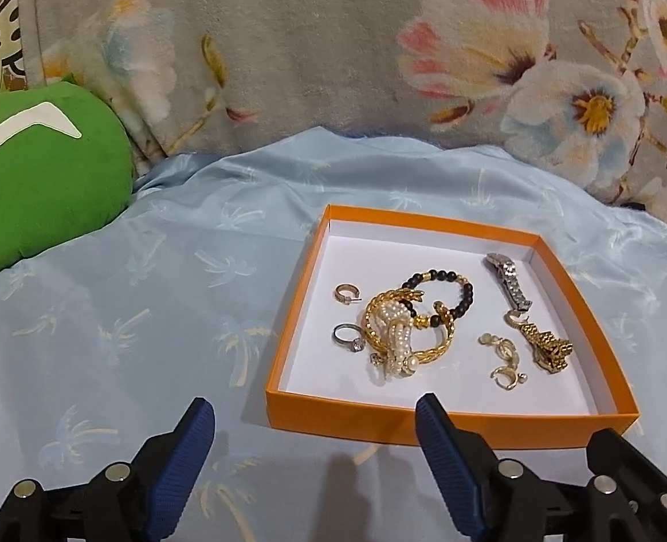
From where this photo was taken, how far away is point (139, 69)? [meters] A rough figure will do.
Approx. 0.35 m.
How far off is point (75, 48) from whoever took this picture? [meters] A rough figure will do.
Approx. 0.33 m.
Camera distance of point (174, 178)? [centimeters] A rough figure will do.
Approx. 44 cm.
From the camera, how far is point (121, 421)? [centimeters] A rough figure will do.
Approx. 15 cm.
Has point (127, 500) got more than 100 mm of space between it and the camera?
No.
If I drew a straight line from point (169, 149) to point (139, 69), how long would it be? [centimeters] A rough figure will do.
Approx. 13 cm.
